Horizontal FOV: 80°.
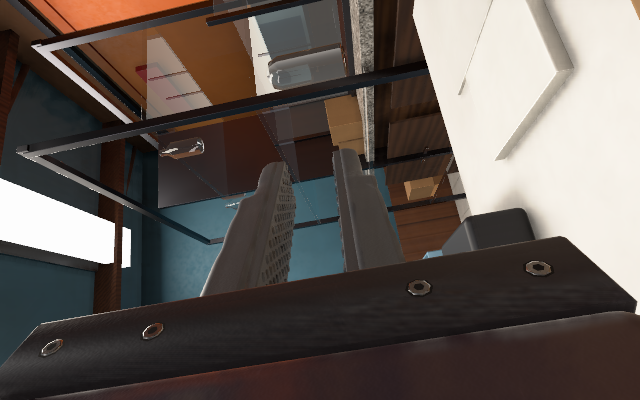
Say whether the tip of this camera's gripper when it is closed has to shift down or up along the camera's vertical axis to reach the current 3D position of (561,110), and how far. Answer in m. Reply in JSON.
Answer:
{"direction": "up", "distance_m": 0.088}

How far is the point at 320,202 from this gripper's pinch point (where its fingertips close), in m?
3.70

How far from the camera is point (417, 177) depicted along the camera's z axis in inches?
107.53

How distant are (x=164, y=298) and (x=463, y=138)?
3.72m

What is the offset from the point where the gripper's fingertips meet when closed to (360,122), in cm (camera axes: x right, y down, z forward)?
(22.0, -40.5, 184.7)

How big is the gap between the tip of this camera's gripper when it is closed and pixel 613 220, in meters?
0.34

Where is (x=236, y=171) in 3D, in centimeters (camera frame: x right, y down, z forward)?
(-54.3, -18.5, 246.2)

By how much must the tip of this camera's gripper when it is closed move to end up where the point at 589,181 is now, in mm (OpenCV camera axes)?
(281, -9, 206)

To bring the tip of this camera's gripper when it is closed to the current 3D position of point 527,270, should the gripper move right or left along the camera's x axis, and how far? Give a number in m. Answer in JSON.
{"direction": "right", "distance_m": 0.039}

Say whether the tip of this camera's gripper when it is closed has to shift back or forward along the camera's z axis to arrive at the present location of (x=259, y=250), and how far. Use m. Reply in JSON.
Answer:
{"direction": "back", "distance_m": 0.073}

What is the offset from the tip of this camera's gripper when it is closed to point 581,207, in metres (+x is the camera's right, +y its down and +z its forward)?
(0.288, 0.019, 0.228)

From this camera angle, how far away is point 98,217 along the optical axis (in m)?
3.16

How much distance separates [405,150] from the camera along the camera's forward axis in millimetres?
2271

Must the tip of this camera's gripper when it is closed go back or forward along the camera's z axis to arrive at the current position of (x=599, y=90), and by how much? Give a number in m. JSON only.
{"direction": "forward", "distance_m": 0.166}

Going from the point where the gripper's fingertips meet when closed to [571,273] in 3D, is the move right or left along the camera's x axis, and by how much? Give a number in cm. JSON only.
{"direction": "right", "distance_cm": 4.5}

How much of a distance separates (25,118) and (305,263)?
8.367 ft

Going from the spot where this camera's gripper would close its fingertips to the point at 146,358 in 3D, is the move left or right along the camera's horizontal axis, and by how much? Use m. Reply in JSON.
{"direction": "left", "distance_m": 0.027}

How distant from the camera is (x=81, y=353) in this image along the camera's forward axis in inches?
2.77

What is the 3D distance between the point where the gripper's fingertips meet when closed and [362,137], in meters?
2.05

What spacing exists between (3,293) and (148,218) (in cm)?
175.4
